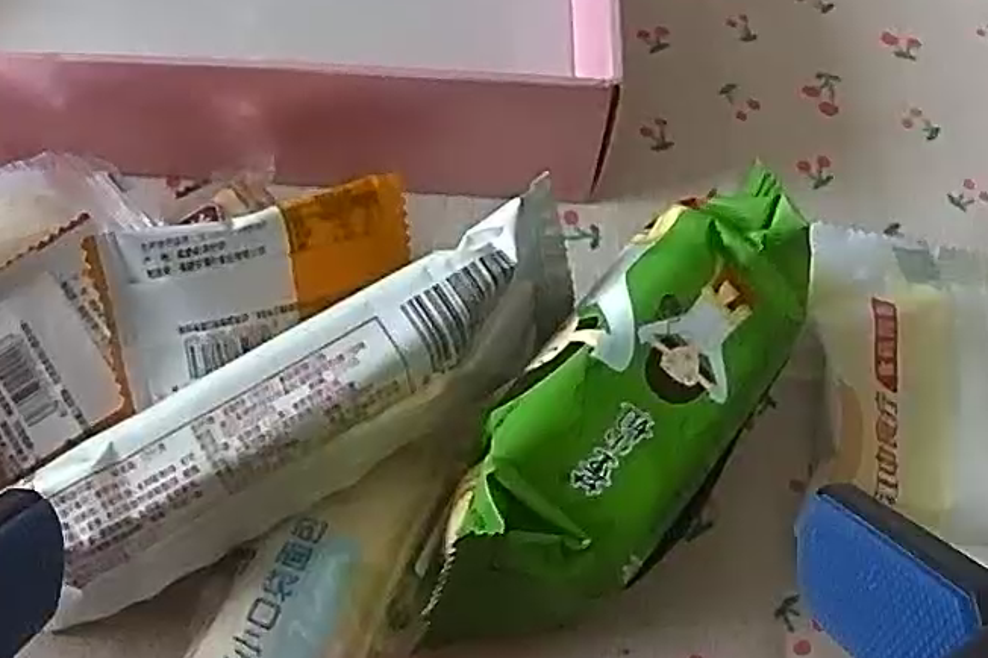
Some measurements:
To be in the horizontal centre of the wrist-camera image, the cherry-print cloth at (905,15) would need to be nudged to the left.
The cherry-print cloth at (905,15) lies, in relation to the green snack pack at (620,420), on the right side of it in the image.
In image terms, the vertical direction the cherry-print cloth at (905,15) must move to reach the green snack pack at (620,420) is down.
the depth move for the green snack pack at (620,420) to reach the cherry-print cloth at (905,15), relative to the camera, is farther
